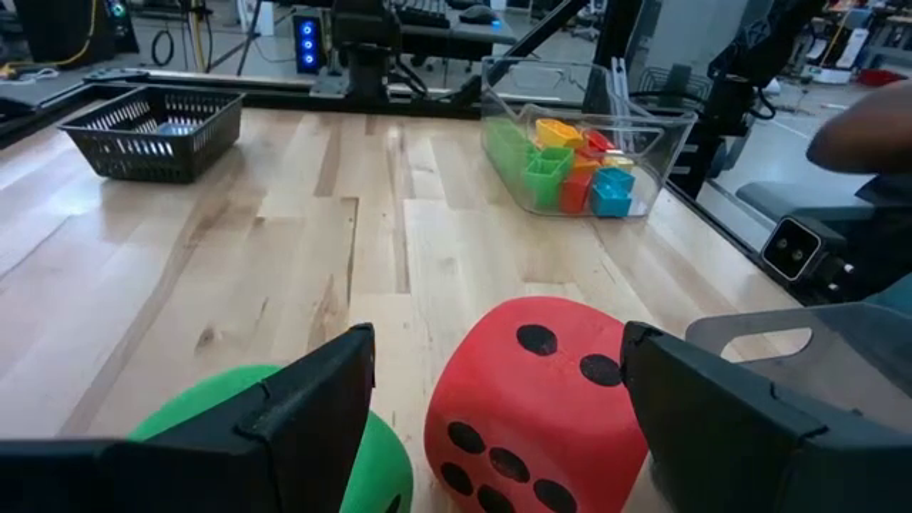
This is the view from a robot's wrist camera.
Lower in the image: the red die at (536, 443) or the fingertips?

The red die at (536, 443).

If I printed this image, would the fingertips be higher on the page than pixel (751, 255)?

No.

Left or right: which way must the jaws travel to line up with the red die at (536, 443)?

Right.

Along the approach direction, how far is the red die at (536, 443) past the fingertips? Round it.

3 centimeters.

